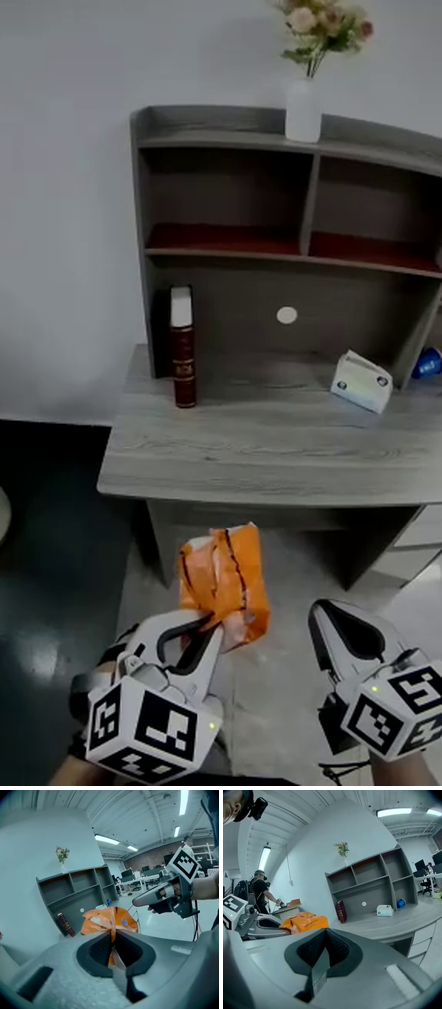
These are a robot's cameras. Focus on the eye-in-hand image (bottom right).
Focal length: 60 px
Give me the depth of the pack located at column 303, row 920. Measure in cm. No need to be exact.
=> 14 cm
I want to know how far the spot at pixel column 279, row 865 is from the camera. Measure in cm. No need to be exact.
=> 159 cm
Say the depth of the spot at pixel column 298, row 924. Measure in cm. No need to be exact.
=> 13 cm
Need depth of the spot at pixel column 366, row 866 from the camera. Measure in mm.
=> 642 mm
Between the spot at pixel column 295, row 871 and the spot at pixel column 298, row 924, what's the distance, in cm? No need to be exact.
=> 147 cm
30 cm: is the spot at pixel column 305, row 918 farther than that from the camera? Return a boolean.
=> False
